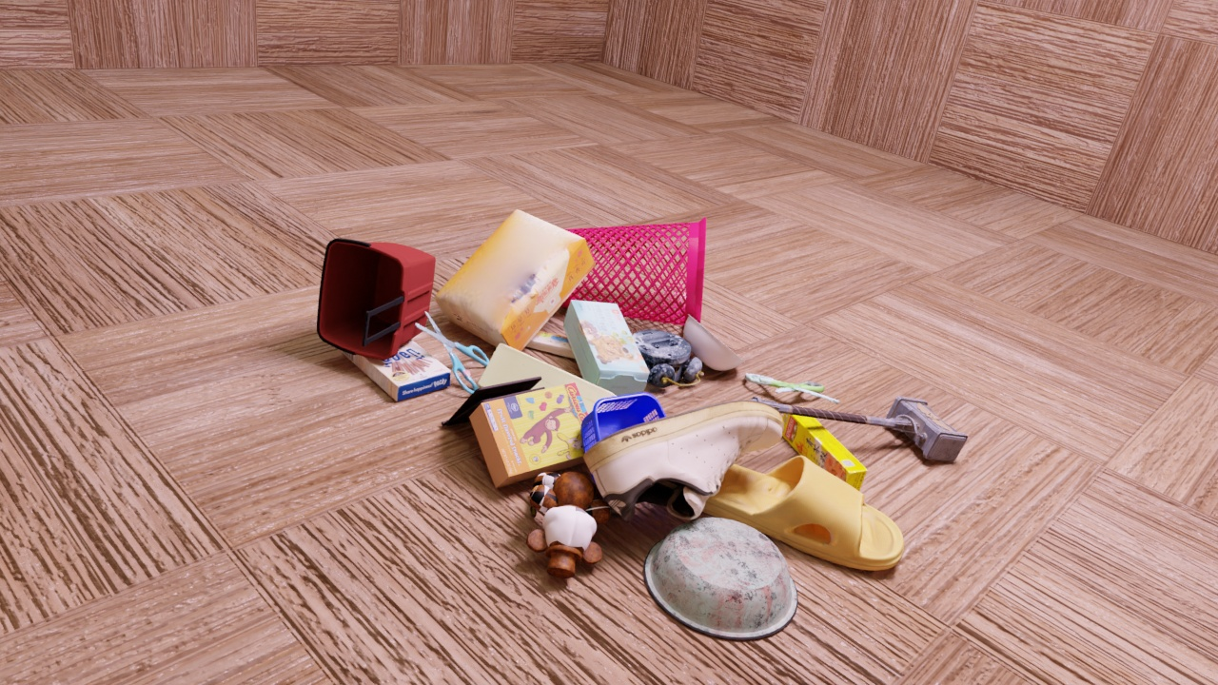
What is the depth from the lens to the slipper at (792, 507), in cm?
97.7
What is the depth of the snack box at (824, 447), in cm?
110.4
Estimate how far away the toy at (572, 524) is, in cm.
88.2
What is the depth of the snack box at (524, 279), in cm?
128.3
